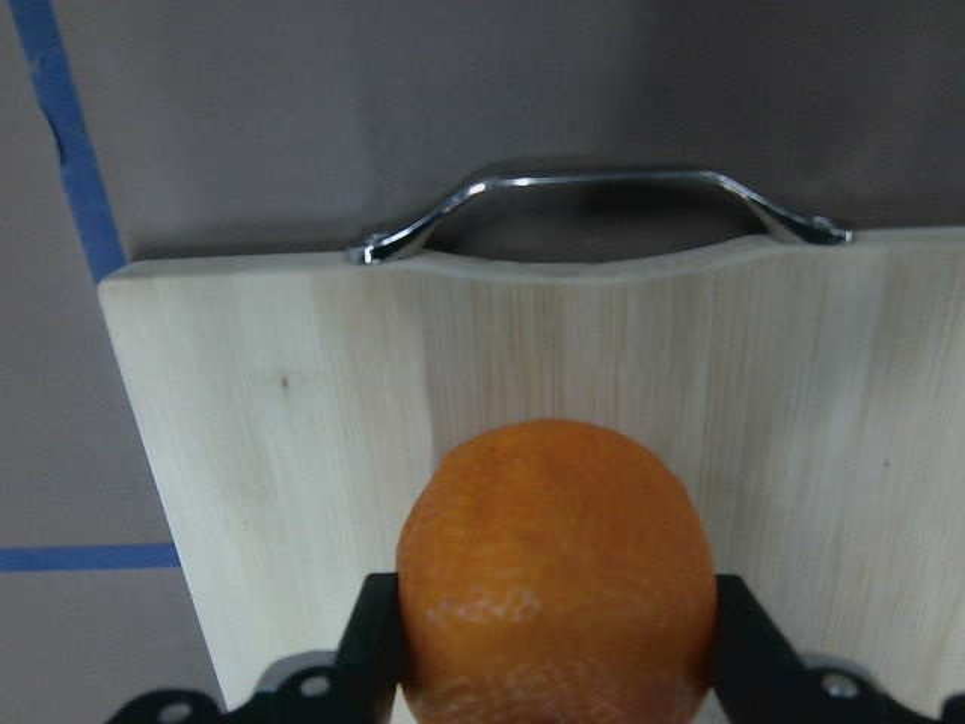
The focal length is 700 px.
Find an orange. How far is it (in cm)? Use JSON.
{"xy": [558, 587], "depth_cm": 12.7}
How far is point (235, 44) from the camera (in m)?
0.162
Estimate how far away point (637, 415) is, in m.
0.185
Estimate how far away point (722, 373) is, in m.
0.178
